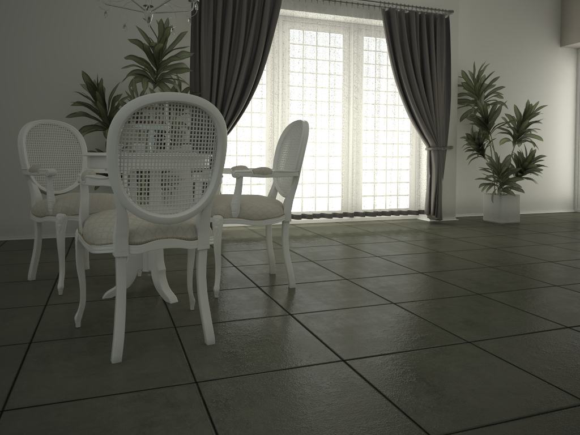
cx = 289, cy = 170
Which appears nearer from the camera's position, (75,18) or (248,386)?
(248,386)

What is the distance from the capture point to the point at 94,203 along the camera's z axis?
3070mm

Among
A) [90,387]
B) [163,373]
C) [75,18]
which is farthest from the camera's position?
[75,18]

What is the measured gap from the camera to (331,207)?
5.85 meters

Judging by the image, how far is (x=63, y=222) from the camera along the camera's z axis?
2902mm

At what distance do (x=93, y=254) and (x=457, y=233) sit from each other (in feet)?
12.1

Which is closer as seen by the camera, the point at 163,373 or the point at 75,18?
the point at 163,373

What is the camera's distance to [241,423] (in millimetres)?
1521

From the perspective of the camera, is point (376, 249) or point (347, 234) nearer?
point (376, 249)

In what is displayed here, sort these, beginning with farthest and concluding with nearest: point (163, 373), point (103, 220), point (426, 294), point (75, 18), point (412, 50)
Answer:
point (412, 50), point (75, 18), point (426, 294), point (103, 220), point (163, 373)

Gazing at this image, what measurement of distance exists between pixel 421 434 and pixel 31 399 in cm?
126

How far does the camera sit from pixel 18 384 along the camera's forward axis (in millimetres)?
1774

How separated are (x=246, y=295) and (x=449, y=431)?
63.4 inches

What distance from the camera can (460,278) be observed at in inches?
133

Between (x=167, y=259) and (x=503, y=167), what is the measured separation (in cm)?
436

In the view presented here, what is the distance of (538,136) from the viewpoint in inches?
252

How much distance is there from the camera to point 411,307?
8.93 ft

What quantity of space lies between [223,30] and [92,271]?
2.93 meters

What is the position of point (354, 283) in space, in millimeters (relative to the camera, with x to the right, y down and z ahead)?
(415, 731, 3228)

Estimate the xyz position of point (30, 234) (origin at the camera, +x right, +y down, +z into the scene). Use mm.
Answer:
(-2535, 624, 4881)

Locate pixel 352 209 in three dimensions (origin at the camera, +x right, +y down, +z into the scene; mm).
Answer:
(739, 465, 5959)

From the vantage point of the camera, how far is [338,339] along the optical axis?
2.23 meters

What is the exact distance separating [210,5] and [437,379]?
4.39 m
